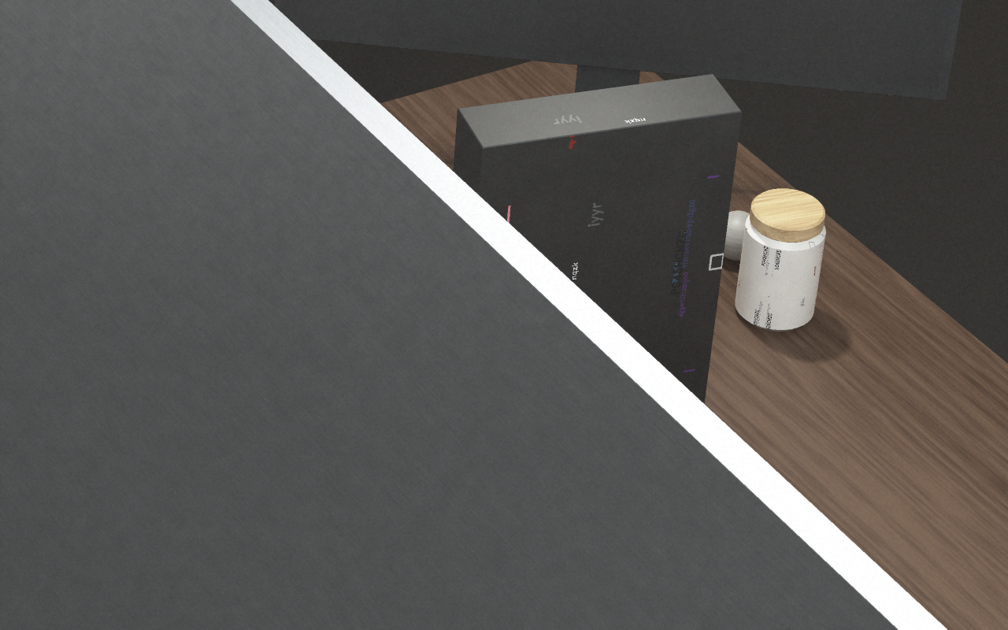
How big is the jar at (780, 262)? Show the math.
Physical size ~ 11.9 cm
Edges: (770, 329), (791, 189)
Size in pixels = sqrt((791 - 770)**2 + (329 - 189)**2) = 142 px
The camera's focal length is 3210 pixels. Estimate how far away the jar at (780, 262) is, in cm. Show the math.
Depth = focal length * physical size / size in pixels = 3210 * 11.9 / 142 = 269.0 cm
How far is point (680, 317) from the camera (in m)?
2.51
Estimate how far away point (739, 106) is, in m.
4.13
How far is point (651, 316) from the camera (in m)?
2.50
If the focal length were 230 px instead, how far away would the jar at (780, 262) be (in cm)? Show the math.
Depth = focal length * physical size / size in pixels = 230 * 11.9 / 142 = 19.3 cm
